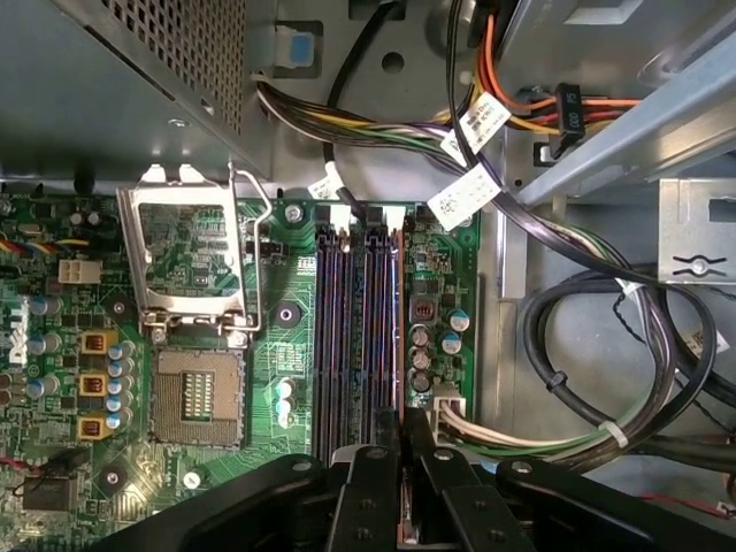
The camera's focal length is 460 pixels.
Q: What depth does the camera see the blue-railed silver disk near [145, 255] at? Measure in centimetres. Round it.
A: This photo doesn't show any blue-railed silver disk.
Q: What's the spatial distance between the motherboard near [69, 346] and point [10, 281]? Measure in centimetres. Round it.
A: They're about 4 cm apart.
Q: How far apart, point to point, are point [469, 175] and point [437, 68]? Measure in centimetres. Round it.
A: About 7 cm.
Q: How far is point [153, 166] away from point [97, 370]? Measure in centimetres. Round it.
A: Around 9 cm.
